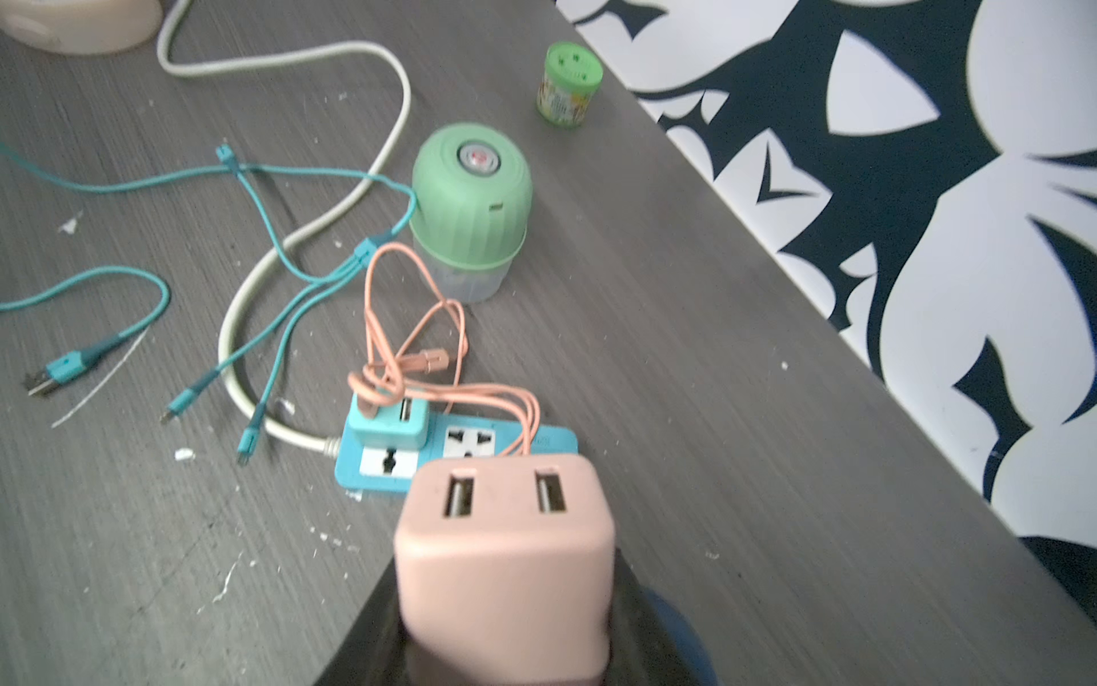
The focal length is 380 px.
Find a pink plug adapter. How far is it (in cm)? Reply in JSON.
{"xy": [504, 530], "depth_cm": 6.5}
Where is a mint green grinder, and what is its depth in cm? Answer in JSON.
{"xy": [470, 175], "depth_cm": 24.3}
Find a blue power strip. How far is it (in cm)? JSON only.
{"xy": [459, 437], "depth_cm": 25.3}
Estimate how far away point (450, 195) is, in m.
0.240
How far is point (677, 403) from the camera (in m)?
0.345
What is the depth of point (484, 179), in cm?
24.5
